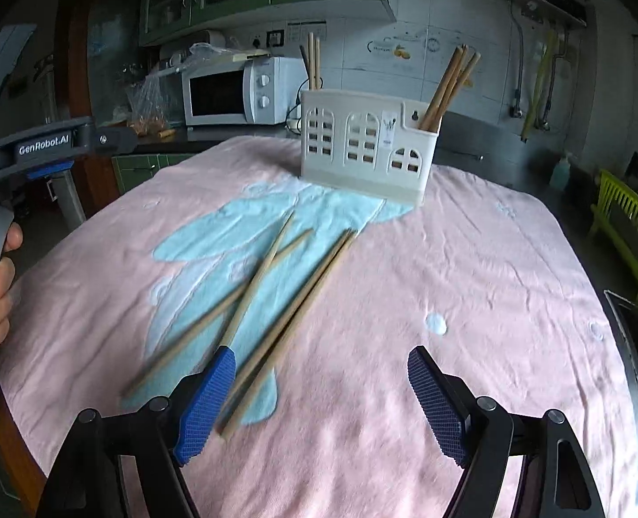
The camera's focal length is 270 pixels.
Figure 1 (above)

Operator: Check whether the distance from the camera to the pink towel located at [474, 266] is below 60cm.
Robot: Yes
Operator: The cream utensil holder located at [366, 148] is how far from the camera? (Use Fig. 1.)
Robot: 34.0cm
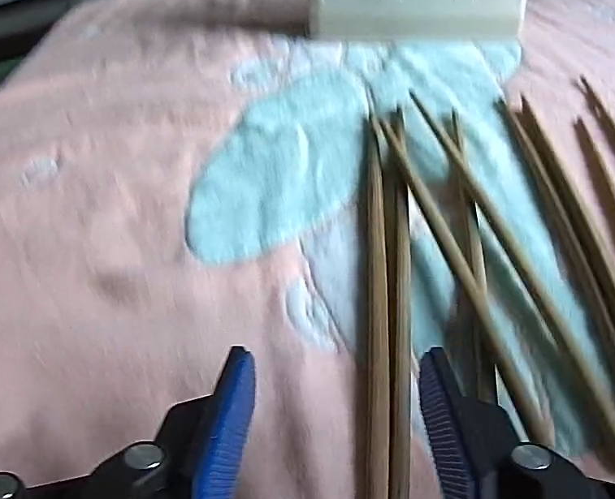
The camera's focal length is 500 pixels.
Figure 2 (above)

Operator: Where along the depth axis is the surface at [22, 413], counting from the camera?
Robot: 16.7cm
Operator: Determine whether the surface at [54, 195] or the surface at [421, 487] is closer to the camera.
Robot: The surface at [421, 487]
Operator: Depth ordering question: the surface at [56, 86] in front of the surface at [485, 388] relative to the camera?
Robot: No
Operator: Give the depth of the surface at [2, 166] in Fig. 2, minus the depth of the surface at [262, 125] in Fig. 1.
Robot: -56.1cm
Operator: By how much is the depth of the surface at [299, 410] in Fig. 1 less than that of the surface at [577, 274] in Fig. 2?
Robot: 5.6cm
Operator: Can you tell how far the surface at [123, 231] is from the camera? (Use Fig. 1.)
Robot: 29.3cm
